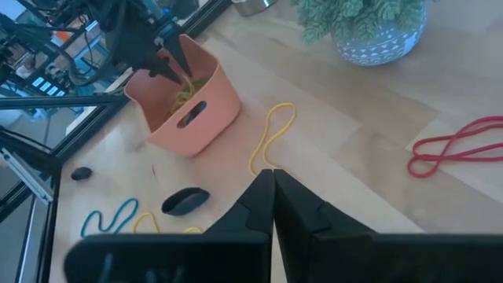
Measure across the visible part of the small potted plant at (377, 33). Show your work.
Actual size ≈ 11.5 cm
Edges: (303, 33), (421, 33)
Apparent size = 421 − 303 = 118 px
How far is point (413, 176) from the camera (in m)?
0.210
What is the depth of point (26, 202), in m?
0.589
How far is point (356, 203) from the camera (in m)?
0.221
